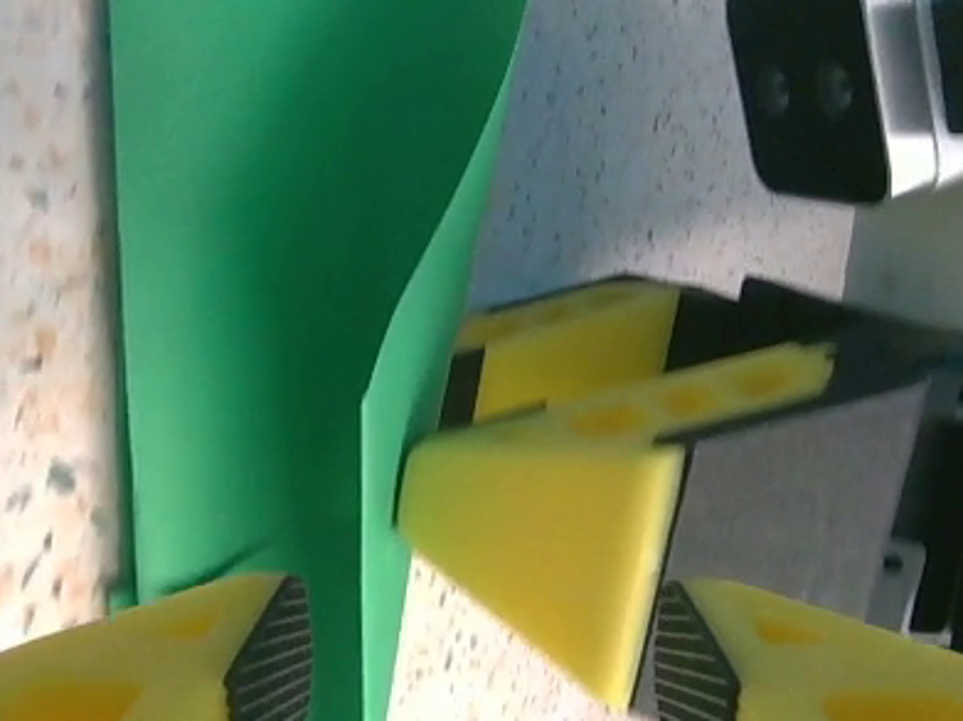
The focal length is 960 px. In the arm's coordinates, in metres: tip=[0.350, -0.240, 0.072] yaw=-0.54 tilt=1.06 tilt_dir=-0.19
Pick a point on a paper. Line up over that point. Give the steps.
Paper: pixel (277, 173)
Spot straight below the gripper: (78, 487)
Error right in the picture ≈ 0.034 m
Error up in the picture ≈ 0.039 m
Picture right, in the arm's axes = (cos(yaw), sin(yaw)) = (cos(-0.54), sin(-0.54)) = (0.858, -0.514)
Picture up, in the arm's axes = (-sin(yaw), cos(yaw)) = (0.514, 0.858)
Move = error right × picture right + error up × picture up = 0.034 × (0.858, -0.514) + 0.039 × (0.514, 0.858) = (0.049, 0.016) m
New position = tip + move = (0.350, -0.240) + (0.049, 0.016) = (0.399, -0.224) m
Length of the move = √(0.049² + 0.016²) = 0.052 m
Lined up to begin with (within 0.02 m)? 0.052 ≥ 0.02, so no
